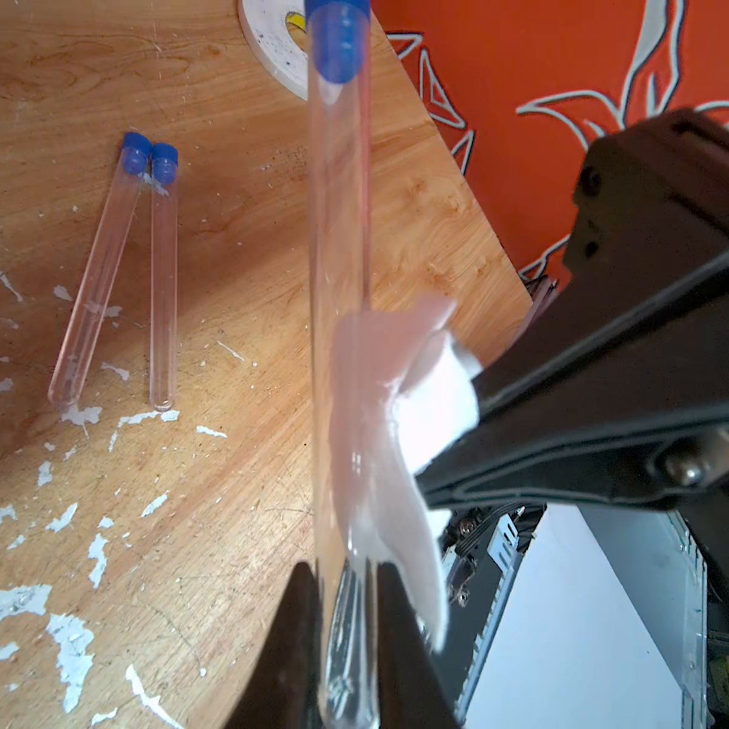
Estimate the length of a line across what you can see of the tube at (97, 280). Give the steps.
Real span ~ 16.4 cm
Edge pixels: (59, 409), (141, 135)
Apparent span = sqrt((141 - 59)**2 + (409 - 135)**2) = 286 px
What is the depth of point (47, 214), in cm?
22.4
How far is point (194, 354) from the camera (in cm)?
25.6
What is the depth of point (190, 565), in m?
0.225
